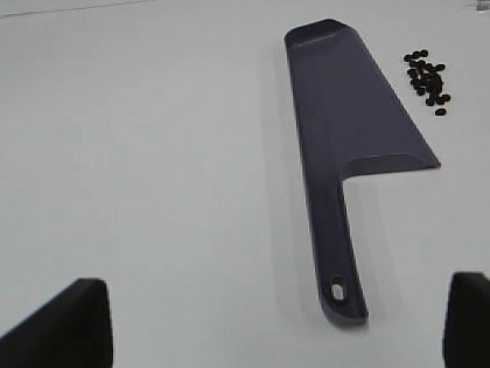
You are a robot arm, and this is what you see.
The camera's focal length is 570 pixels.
[request] fingertips to the beans at <429, 83>, forward component along the gripper's axis only, in m? Return JSON.
[reply] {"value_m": 0.404}
[request] Which way should the end effector shift to line up with the dustpan at <352, 110>, left or right? Return JSON.
[reply] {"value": "right"}
[request] Determine the left-right offset of the beans at <429, 83> from the fingertips. (Unit: m) Return JSON. Positive means left.
[reply] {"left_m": -0.144}
[request] What is the projected distance from the fingertips to the dustpan at <352, 110> along the approach direction, in m? Return JSON.
[reply] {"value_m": 0.383}
